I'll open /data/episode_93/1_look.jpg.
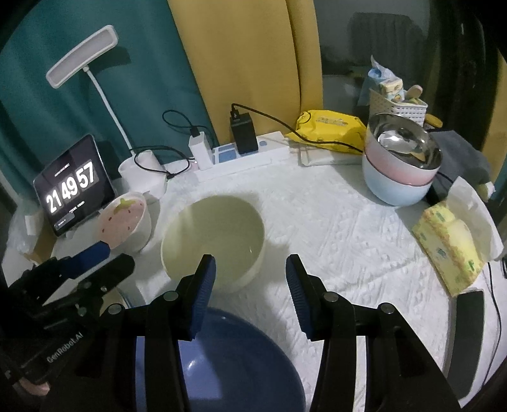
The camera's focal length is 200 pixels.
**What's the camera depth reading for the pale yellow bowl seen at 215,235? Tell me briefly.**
Depth: 10.3 inches.

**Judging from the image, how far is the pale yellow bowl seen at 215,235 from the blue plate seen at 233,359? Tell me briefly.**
6.4 inches

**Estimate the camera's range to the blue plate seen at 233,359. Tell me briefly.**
About 6.3 inches from the camera.

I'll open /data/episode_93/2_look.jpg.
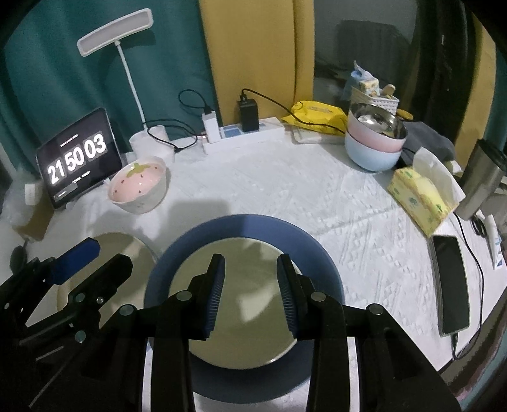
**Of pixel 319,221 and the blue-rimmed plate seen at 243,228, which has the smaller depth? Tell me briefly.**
The blue-rimmed plate seen at 243,228.

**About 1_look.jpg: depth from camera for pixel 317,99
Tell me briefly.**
Roughly 13.0 inches.

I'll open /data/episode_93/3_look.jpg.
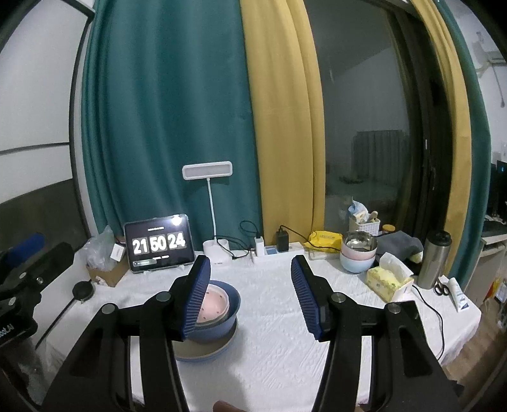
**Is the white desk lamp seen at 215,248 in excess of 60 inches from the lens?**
Nope

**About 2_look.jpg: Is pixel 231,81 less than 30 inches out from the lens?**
Yep

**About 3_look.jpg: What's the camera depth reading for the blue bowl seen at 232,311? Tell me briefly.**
Estimated at 13.1 inches.

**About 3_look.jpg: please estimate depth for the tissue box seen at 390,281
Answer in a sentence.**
I'd say 15.3 inches.

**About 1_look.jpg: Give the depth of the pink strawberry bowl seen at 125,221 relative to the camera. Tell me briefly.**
Roughly 12.4 inches.

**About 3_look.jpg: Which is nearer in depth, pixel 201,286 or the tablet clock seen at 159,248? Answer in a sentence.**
Pixel 201,286 is nearer.

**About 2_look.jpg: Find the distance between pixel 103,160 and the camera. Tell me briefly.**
14.3 inches or so.

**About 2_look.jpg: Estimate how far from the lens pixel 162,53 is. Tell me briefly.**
About 11.4 inches from the camera.

